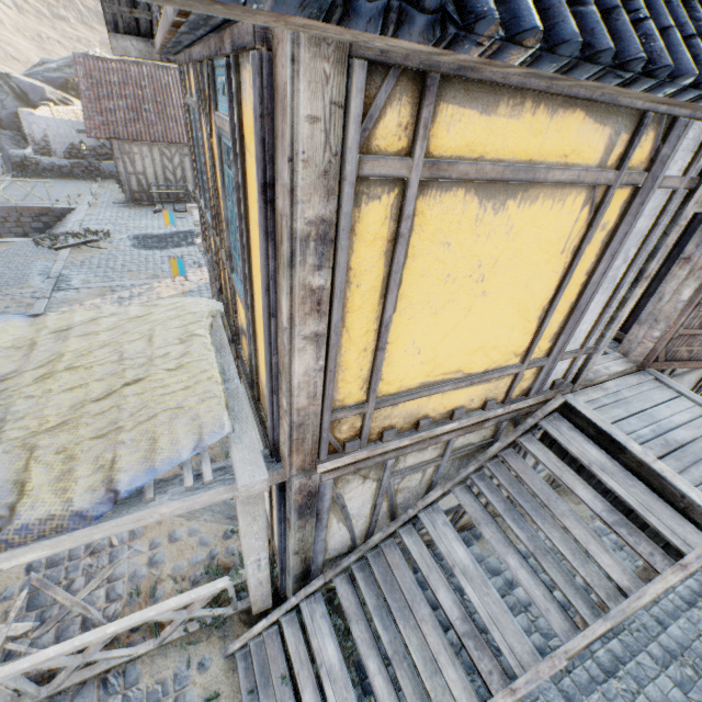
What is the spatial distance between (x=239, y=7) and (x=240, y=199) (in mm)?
1760

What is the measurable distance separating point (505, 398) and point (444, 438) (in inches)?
32.9

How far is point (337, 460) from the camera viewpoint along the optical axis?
122 inches

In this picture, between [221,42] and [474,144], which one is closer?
[474,144]

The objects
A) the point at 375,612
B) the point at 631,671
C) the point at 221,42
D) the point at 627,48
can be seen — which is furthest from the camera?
the point at 631,671

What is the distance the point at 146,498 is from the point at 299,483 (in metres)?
1.18

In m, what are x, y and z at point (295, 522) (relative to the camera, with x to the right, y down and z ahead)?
(-0.54, 1.67, 3.41)

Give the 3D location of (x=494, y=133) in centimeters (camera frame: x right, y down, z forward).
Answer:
(81, -123, 198)

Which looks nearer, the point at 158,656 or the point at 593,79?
the point at 593,79

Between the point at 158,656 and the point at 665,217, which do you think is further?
the point at 158,656

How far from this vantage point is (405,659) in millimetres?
3541

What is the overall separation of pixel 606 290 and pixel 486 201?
2102 mm

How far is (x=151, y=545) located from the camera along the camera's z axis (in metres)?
5.21

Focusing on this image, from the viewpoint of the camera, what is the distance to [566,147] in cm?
225

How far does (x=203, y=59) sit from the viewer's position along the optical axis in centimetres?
297

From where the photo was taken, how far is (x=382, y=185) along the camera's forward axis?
188cm

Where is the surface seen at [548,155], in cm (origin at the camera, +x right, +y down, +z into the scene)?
(126, -124, 223)

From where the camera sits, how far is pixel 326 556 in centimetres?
422

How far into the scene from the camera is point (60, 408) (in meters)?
3.18

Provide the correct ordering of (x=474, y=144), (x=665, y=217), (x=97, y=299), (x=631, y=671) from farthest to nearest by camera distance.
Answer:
(x=97, y=299), (x=631, y=671), (x=665, y=217), (x=474, y=144)

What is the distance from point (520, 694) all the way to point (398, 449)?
2.23 m

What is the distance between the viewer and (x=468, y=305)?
2.74 m

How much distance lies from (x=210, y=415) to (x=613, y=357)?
210 inches
